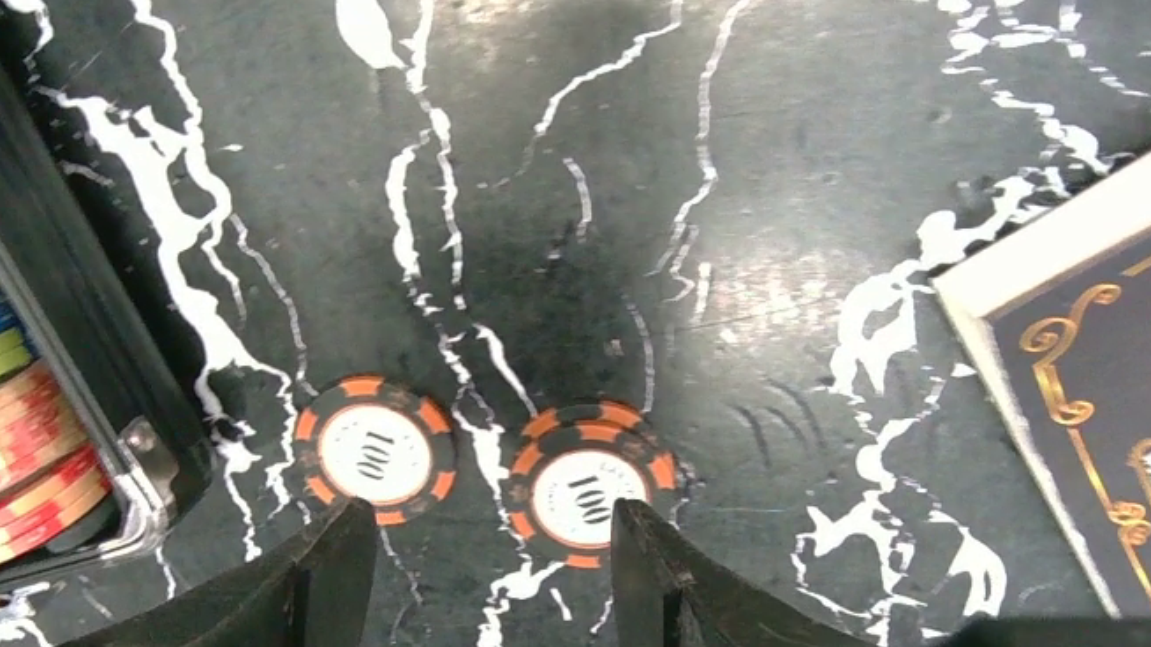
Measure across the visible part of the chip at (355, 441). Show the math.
True size ≈ 4.0 cm
Edge pixels: (297, 420), (454, 477)
Size in pixels = √((454 - 297)² + (477 - 420)²) = 167 px
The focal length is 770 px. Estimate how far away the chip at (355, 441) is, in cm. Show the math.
Distance = focal length · true size / size in pixels = 770 · 4.0 / 167 = 18.4 cm
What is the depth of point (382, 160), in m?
0.159
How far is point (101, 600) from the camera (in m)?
0.219
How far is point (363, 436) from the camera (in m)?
0.185
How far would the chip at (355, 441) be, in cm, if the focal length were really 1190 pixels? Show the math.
Distance = focal length · true size / size in pixels = 1190 · 4.0 / 167 = 28.5 cm
